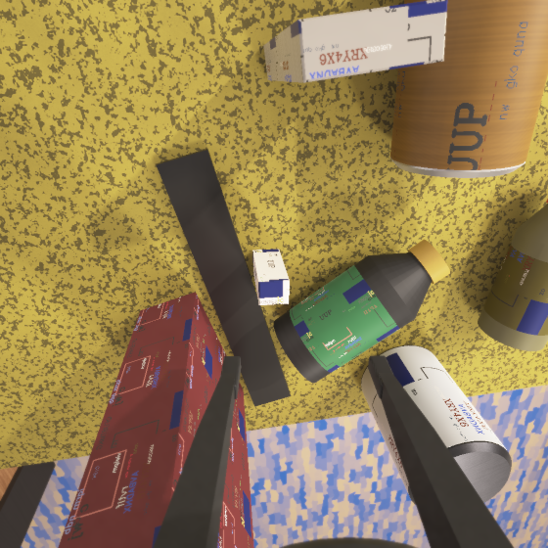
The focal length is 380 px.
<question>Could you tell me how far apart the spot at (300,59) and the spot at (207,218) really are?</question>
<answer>About 148 mm.</answer>
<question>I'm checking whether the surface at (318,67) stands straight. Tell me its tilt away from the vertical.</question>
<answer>About 90 deg.</answer>
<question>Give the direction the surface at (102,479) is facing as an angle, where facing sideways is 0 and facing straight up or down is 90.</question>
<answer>About 0 deg.</answer>
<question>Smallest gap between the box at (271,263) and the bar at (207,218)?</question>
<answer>About 3 mm.</answer>
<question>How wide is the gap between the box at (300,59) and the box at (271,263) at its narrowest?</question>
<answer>About 112 mm.</answer>
